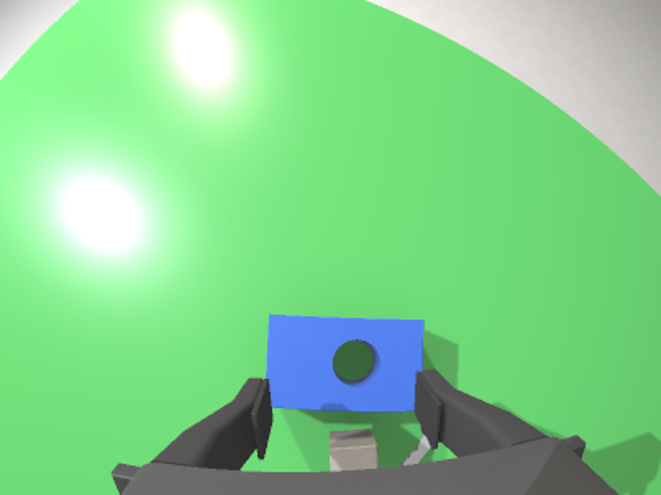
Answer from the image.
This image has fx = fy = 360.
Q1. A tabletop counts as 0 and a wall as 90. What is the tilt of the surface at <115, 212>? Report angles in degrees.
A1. 0

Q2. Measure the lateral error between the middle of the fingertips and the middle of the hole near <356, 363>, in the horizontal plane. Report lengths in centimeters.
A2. 1.5

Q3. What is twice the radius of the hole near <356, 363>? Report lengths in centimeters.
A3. 2.4

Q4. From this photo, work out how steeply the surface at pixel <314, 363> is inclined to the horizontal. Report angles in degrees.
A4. 0

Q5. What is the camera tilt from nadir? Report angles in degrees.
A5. 16

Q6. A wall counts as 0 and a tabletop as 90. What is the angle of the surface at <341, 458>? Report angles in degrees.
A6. 89

